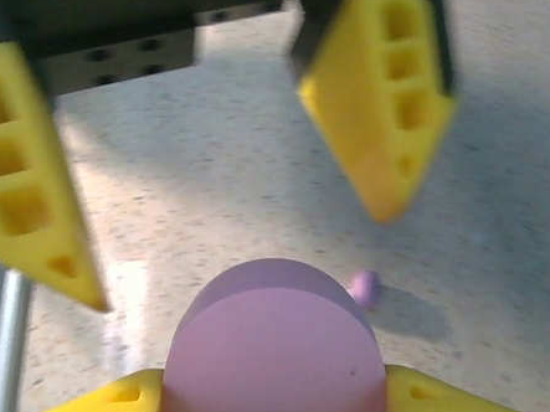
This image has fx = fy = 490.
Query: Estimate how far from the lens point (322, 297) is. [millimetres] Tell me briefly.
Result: Point (322, 297) sits 80 mm from the camera.
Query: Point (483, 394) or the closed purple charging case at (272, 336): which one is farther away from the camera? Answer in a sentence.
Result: Looking at point (483, 394) and the closed purple charging case at (272, 336), the one further back is point (483, 394).
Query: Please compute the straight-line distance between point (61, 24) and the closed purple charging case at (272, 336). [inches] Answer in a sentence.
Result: The distance of point (61, 24) from the closed purple charging case at (272, 336) is about 4.2 in.
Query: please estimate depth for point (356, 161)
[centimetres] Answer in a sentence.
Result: Relative to the camera, point (356, 161) sits at a depth of 14.2 cm.
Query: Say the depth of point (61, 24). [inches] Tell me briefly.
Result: In camera coordinates, point (61, 24) has a depth of 5.3 in.
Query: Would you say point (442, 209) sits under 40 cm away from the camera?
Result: Yes.
